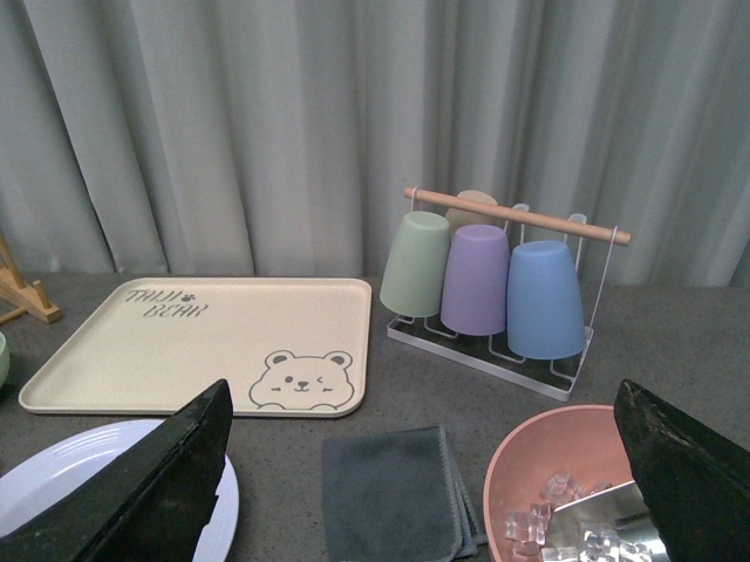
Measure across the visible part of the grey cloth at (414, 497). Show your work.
True size ≈ 12.2 cm
Endpoints: (323, 508), (465, 491)
Size in pixels = √((465 − 323)² + (508 − 491)²) = 143 px
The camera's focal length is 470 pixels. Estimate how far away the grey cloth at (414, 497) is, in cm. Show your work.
Depth = focal length × true size ÷ size in pixels = 470 × 12.2 ÷ 143 = 40.1 cm
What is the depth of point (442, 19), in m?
0.580
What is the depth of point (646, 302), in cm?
68.1
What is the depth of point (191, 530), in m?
0.083
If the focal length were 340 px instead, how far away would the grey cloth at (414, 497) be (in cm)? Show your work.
Depth = focal length × true size ÷ size in pixels = 340 × 12.2 ÷ 143 = 29.0 cm
